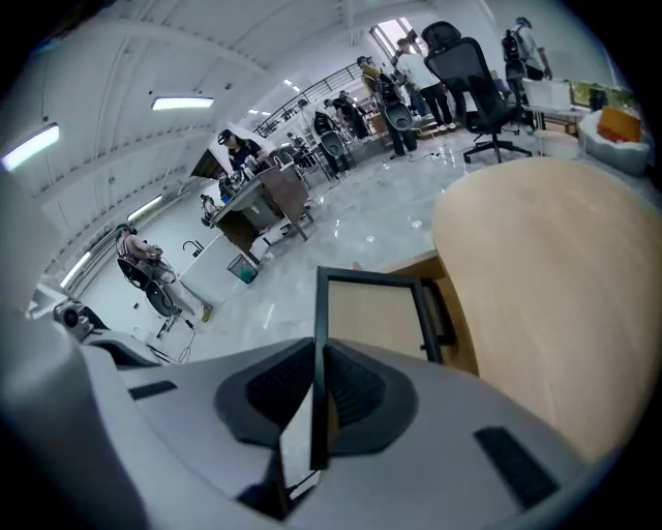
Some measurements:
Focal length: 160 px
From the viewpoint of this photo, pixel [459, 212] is 0.182 m away.
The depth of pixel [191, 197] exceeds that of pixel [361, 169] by 1.736 m.
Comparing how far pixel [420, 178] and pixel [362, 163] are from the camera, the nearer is pixel [420, 178].
